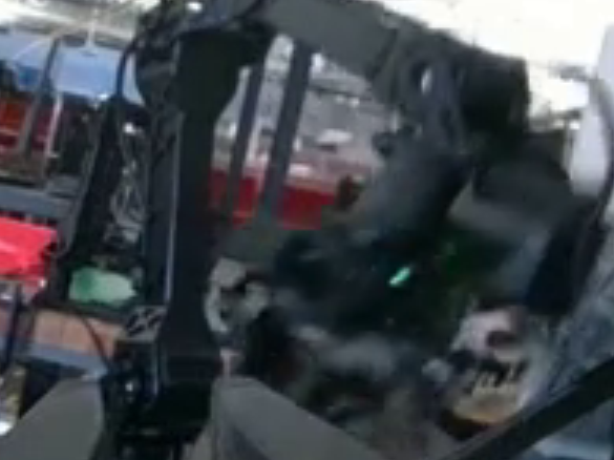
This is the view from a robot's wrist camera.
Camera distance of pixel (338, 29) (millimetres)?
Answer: 672 millimetres
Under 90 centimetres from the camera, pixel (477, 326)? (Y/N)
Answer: Y
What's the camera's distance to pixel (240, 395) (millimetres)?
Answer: 102 millimetres
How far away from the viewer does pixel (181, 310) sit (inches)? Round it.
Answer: 29 inches
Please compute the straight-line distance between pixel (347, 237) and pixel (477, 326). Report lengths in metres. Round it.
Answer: 0.08 metres
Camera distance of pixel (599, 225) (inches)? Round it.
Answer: 23 inches
